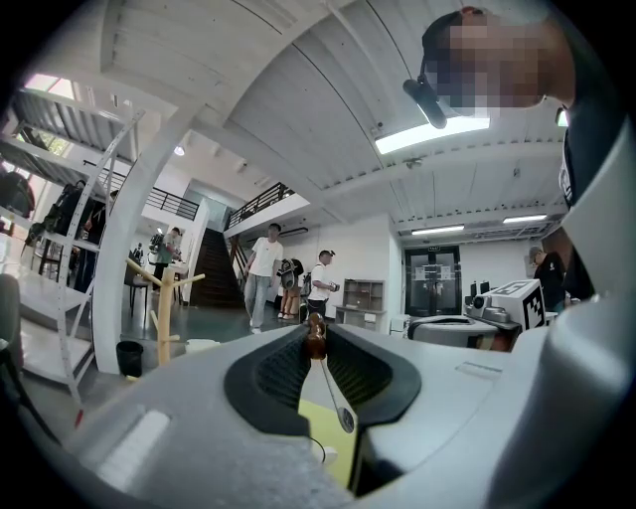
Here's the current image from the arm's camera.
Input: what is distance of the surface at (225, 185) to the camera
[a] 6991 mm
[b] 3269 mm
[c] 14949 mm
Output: a
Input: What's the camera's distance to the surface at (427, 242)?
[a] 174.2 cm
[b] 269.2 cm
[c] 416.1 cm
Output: c
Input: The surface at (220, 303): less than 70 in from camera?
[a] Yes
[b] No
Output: b
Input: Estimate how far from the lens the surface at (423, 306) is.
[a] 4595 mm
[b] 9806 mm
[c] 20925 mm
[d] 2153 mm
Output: a
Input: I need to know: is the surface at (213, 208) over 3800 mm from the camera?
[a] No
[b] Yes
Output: b
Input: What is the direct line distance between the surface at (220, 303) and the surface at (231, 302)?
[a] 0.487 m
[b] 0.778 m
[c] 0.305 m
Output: c
